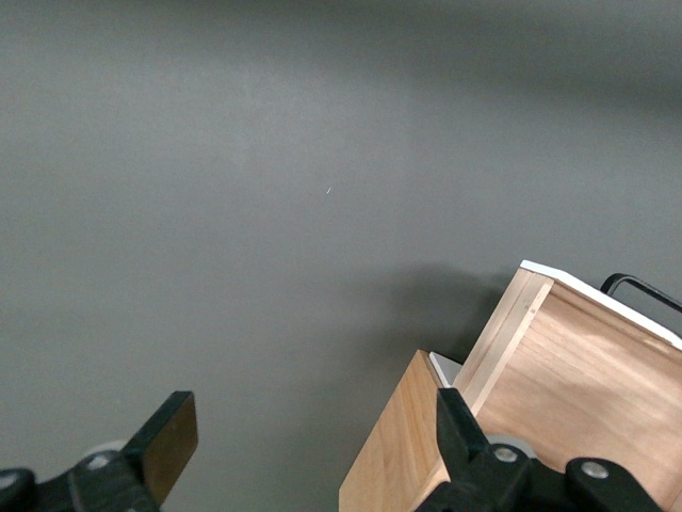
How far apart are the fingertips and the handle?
roughly 389 mm
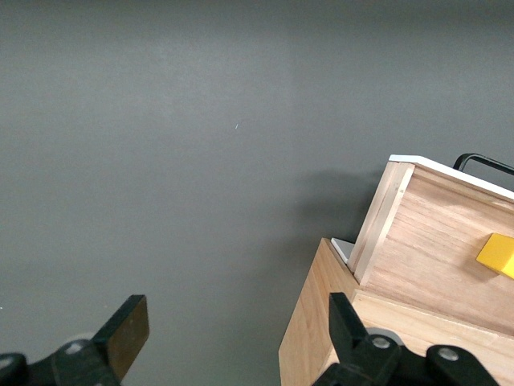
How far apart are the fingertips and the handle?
roughly 407 mm
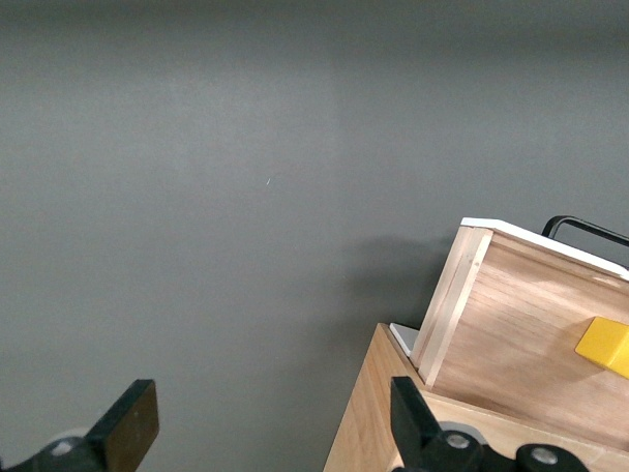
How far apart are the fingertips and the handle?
roughly 382 mm
